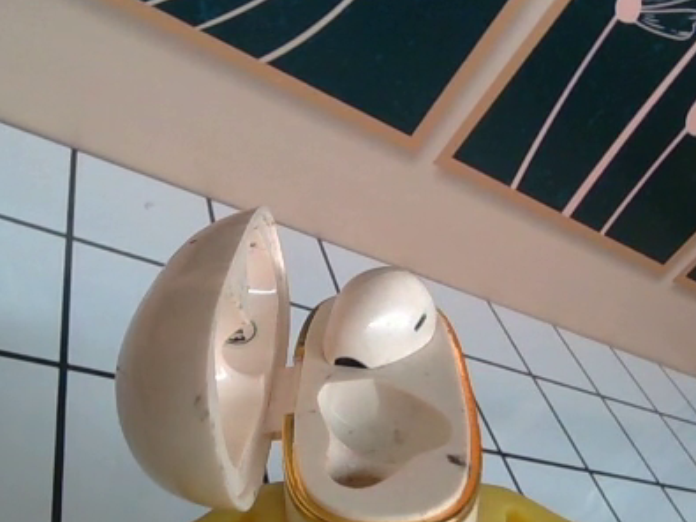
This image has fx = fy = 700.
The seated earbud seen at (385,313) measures 1.5 cm across.
